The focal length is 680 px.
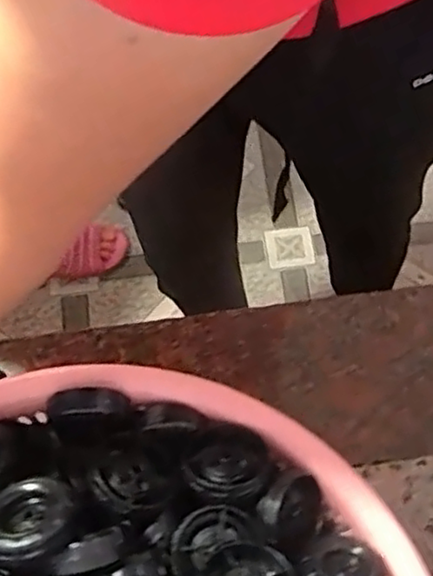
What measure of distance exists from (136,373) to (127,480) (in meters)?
0.065

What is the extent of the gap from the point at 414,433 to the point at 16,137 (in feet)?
1.345

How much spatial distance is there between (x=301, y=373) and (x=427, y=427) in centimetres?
10.8

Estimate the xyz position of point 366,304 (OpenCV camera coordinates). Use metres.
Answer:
(0.124, 0.014, 0.554)

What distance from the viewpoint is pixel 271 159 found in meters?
1.297

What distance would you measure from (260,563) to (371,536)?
0.074m

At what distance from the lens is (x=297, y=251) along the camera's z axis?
126.6cm

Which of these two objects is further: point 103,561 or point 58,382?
point 58,382

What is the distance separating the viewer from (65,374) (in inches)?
15.36

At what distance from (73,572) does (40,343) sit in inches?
9.72

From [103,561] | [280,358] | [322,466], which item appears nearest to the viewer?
[103,561]

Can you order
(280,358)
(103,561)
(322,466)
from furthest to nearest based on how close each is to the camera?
(280,358) → (322,466) → (103,561)

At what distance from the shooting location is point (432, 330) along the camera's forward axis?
548 mm

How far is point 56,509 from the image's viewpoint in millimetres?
330

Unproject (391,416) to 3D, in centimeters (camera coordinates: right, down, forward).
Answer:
(13.8, 10.1, 51.9)

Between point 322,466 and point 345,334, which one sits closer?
point 322,466

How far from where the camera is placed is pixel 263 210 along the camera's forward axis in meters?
1.304

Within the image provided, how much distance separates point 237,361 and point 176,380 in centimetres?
14.3

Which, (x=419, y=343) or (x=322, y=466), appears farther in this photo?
(x=419, y=343)

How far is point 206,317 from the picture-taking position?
54.7cm

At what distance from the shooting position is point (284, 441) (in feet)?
1.256

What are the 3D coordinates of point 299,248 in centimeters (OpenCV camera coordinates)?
(15.6, -7.3, 126.9)

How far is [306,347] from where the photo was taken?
0.540m
